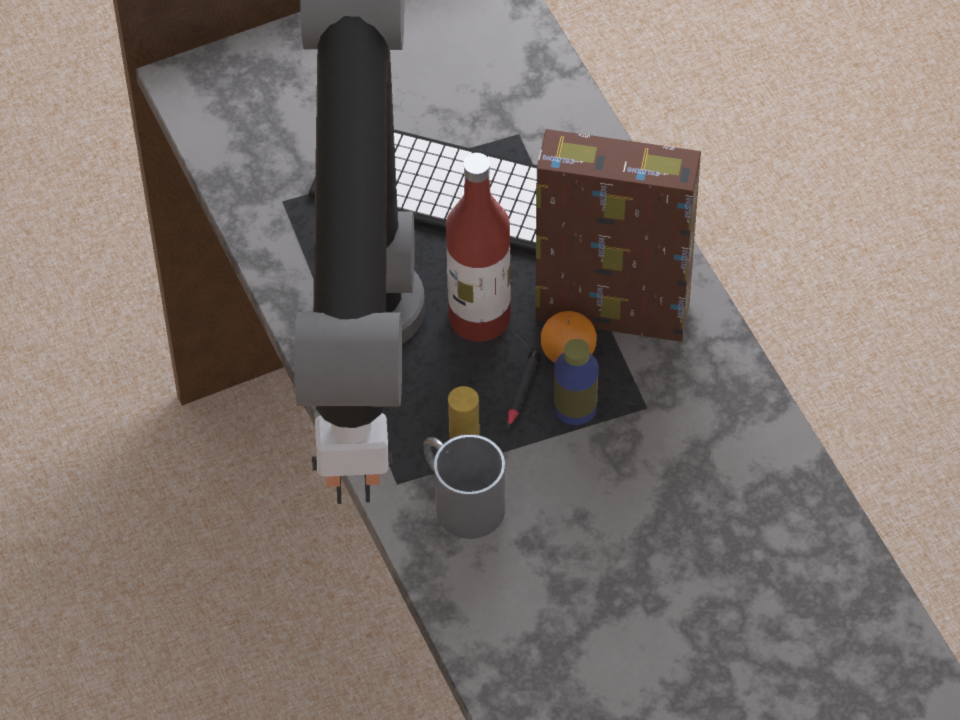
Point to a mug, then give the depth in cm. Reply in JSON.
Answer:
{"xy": [468, 484], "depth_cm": 366.0}

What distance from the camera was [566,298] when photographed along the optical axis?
3750 millimetres

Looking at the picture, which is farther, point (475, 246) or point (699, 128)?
point (699, 128)

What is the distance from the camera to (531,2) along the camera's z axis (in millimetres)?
4098

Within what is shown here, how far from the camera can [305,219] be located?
389.3 centimetres

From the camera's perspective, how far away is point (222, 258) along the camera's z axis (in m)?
4.43

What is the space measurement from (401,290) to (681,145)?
135.0 centimetres

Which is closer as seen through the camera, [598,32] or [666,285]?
[666,285]

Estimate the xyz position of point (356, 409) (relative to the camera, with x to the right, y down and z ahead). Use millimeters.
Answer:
(-130, 52, 3261)

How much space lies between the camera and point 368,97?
331.4 centimetres

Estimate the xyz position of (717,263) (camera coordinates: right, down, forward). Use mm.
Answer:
(370, -150, 4817)

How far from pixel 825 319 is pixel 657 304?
3.533ft

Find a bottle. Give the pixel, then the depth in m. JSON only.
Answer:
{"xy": [575, 383], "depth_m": 3.640}

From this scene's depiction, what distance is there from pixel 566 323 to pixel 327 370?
0.58 metres

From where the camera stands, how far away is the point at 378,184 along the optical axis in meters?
3.29

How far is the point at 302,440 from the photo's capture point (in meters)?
4.64

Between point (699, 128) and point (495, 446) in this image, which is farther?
point (699, 128)

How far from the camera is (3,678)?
440.8 cm

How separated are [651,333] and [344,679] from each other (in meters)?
0.89
